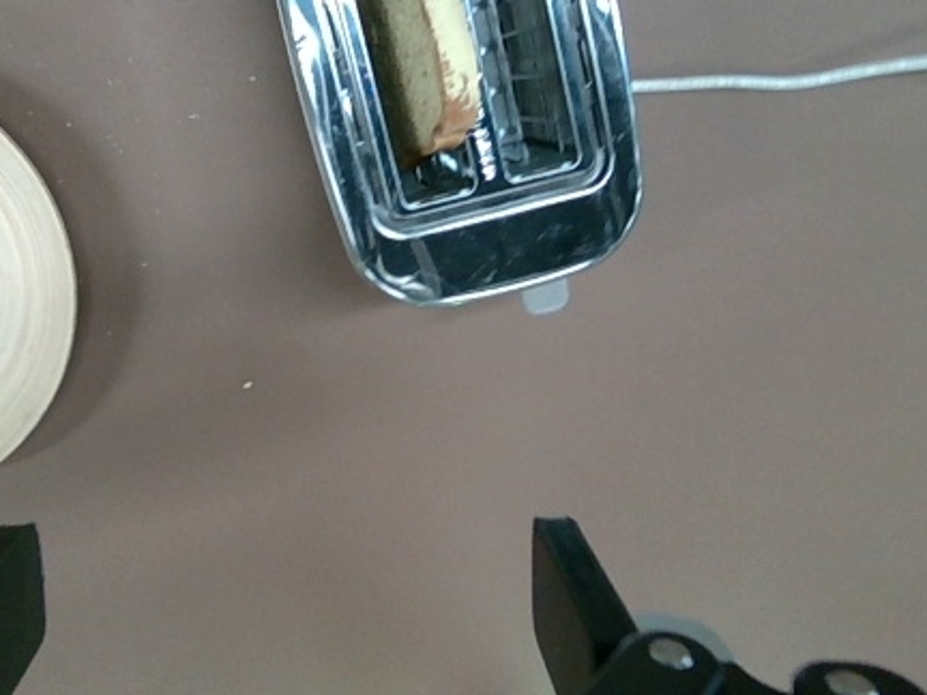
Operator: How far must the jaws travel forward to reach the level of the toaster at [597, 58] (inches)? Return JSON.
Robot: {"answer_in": 9.6}
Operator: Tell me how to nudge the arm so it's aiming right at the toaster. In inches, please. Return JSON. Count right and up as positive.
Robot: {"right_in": 5.3, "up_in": 4.5}
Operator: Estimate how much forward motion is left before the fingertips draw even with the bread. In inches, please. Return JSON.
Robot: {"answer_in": 8.8}
